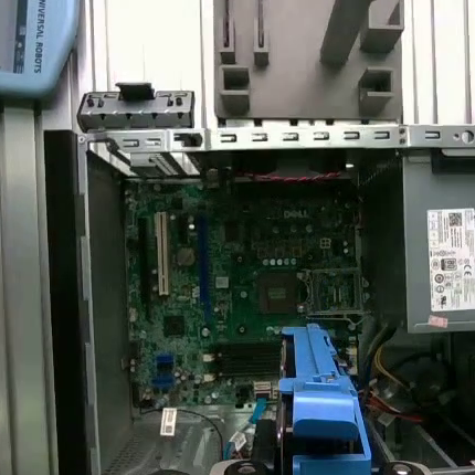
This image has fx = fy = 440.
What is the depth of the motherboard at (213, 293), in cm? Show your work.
Physical size ~ 24.9 cm
Edge pixels: (128, 294), (363, 292)
Size in the image = sqrt((363 - 128)**2 + (294 - 292)**2) = 235 px
Distance = focal length * physical size / size in the image = 440 * 24.9 / 235 = 46.6 cm
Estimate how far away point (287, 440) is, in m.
0.122
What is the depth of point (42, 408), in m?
0.481
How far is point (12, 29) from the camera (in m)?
0.444
